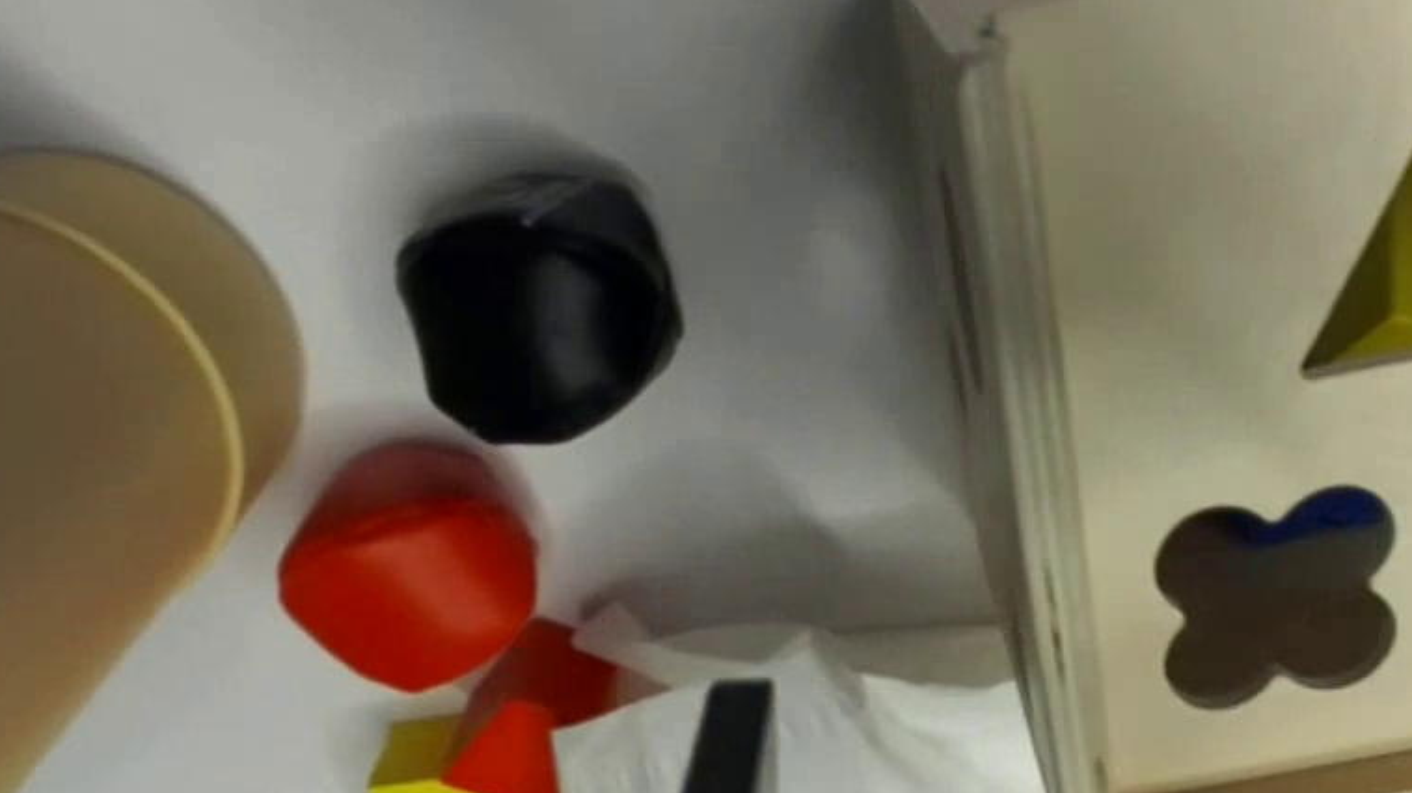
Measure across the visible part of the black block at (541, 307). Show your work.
Actual size ≈ 5.4 cm
Edges: (417, 344), (671, 270)
Size in pixels = √((671 − 417)² + (344 − 270)²) = 265 px
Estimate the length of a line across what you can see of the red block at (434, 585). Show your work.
Actual size ≈ 5.6 cm
Edges: (329, 480), (501, 653)
Size in pixels = √((501 − 329)² + (653 − 480)²) = 244 px
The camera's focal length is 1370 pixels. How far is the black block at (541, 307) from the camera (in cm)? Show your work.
Distance from the camera = focal length × actual size ÷ size in pixels = 1370 × 5.4 ÷ 265 = 27.9 cm
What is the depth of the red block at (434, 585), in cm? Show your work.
Distance from the camera = focal length × actual size ÷ size in pixels = 1370 × 5.6 ÷ 244 = 31.4 cm
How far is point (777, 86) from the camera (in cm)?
29.8
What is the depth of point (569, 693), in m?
0.33
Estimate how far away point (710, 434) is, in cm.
33.7
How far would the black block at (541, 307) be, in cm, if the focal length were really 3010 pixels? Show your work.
Distance from the camera = focal length × actual size ÷ size in pixels = 3010 × 5.4 ÷ 265 = 61.3 cm
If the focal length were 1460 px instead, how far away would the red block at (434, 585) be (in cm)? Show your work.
Distance from the camera = focal length × actual size ÷ size in pixels = 1460 × 5.6 ÷ 244 = 33.5 cm
